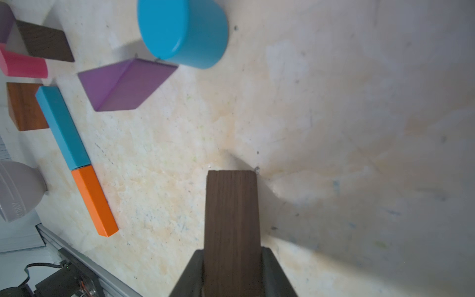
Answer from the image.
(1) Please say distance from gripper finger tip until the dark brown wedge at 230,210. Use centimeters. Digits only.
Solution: 2.7
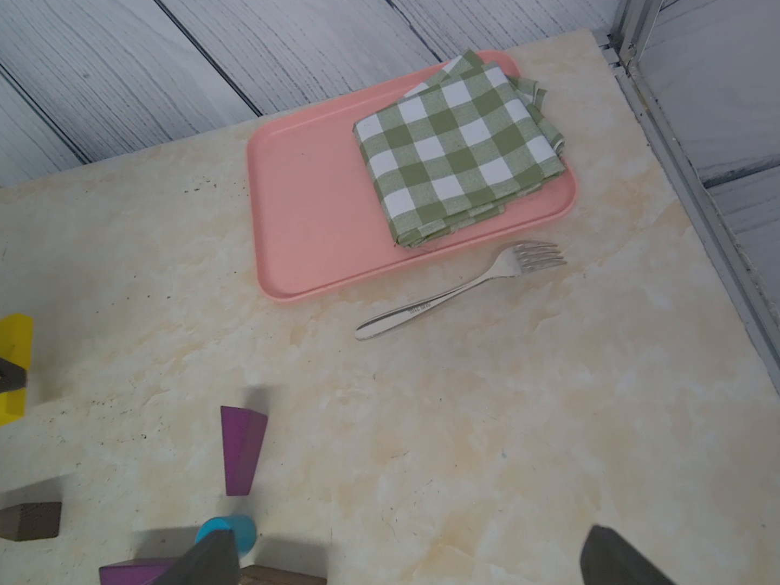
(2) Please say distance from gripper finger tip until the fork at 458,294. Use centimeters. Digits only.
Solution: 24.0
